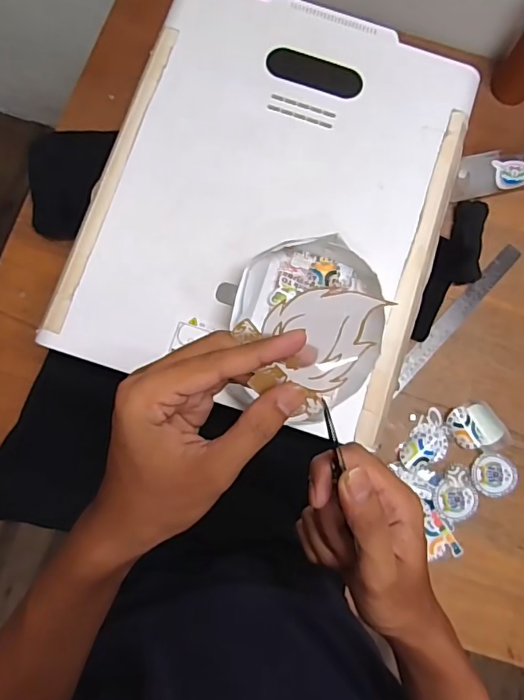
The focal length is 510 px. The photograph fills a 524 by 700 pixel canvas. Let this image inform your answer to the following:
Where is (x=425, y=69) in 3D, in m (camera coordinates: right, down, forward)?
(0.203, -0.349, 0.622)

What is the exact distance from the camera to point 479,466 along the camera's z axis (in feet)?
2.375

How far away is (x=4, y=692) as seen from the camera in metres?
0.292

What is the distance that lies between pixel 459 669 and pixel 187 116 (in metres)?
0.602

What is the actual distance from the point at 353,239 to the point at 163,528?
1.380ft

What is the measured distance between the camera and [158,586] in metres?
0.514

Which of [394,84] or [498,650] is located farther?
[498,650]

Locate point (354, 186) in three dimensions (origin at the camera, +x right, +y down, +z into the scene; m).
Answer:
(0.111, -0.196, 0.603)

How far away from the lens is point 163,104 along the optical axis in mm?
611

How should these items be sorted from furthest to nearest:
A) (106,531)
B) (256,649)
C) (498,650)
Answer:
(498,650) → (256,649) → (106,531)

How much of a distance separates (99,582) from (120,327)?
13.16 inches

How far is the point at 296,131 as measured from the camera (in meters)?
0.614

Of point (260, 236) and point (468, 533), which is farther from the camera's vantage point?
point (468, 533)

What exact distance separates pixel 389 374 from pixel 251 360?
0.353 meters

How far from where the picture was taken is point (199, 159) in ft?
1.982

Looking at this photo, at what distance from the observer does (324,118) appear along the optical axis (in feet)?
2.024

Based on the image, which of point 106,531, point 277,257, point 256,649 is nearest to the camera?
point 106,531

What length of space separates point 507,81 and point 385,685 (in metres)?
0.854

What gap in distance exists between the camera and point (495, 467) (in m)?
0.719

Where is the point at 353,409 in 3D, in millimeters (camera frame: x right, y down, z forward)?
(101, 65, 560)

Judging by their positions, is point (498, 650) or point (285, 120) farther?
point (498, 650)

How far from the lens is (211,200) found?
596 mm

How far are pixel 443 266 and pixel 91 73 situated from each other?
2.090 feet
